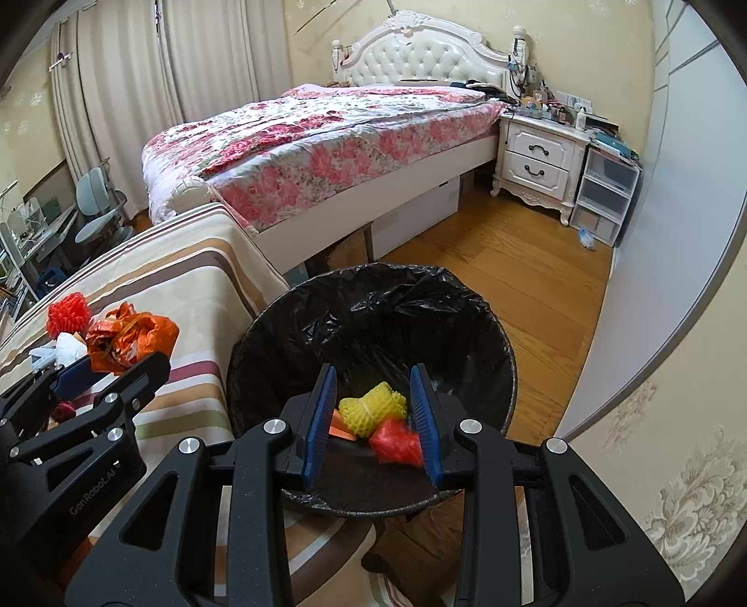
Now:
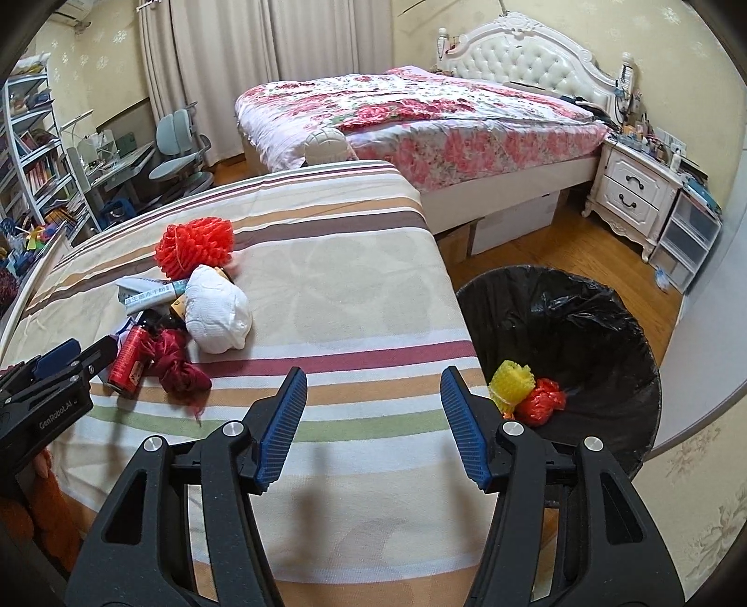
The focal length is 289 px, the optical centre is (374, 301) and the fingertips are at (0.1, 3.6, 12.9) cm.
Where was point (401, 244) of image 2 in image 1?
[186, 285]
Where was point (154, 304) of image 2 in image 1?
[48, 364]
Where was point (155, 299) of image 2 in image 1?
[47, 361]
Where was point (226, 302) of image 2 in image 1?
[71, 356]
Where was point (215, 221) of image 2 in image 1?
[75, 296]
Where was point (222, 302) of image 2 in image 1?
[69, 356]
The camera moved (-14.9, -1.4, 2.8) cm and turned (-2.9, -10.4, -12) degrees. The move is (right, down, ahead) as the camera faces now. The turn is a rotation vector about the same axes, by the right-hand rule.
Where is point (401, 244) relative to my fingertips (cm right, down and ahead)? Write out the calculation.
Same point in image 1: (186, 285)
Lens distortion: too large to triangulate
Estimated depth ≈ 23.5 cm
Right of the camera = (x - centre x) · depth / focal length = (401 - 374) · 23.5 / 289 = 2.2 cm
Down from the camera = (y - centre y) · depth / focal length = (244 - 301) · 23.5 / 289 = -4.6 cm
From the fingertips = (right, down, depth) - fingertips = (2.2, -4.6, 23.5) - (0.1, 3.6, 12.9) = (2.1, -8.2, 10.6) cm
Between the fingers? no
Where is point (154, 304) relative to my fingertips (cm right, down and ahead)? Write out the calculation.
Same point in image 1: (48, 364)
Lens distortion: too large to triangulate
Estimated depth ≈ 17.3 cm
Right of the camera ≈ -16.8 cm
Down from the camera ≈ 0.2 cm
From the fingertips = (right, down, depth) - fingertips = (-16.8, 0.2, 17.3) - (0.1, 3.6, 12.9) = (-16.9, -3.4, 4.4) cm
Between the fingers? no
